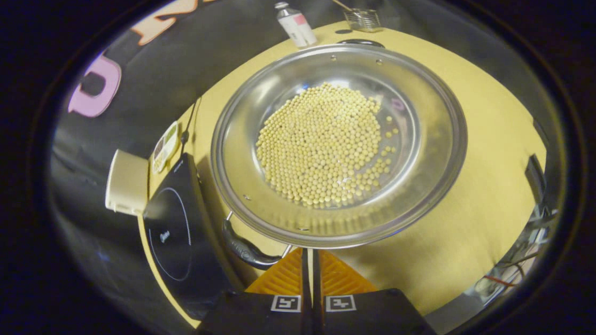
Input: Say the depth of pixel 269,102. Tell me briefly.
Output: The depth of pixel 269,102 is 9.3 in.
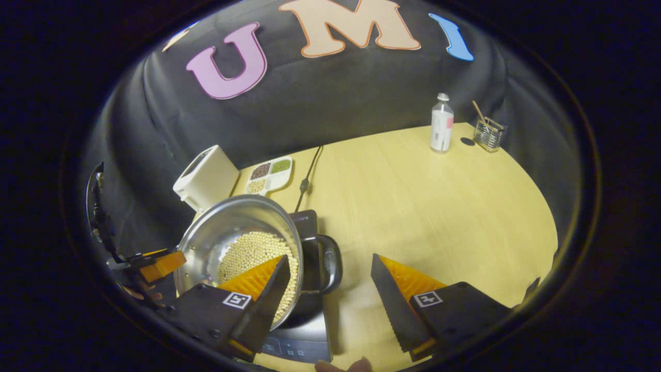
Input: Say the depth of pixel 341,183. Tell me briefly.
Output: The depth of pixel 341,183 is 16.3 in.
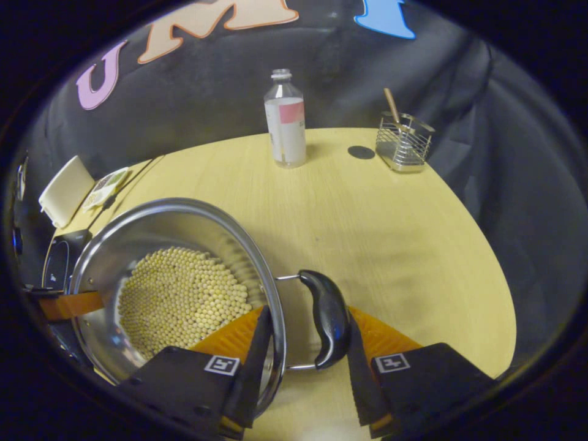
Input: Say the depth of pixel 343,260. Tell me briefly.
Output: The depth of pixel 343,260 is 8.2 in.
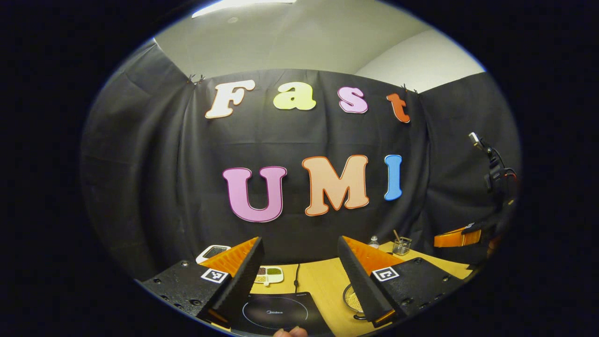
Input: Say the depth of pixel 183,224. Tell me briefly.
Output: The depth of pixel 183,224 is 22.8 in.
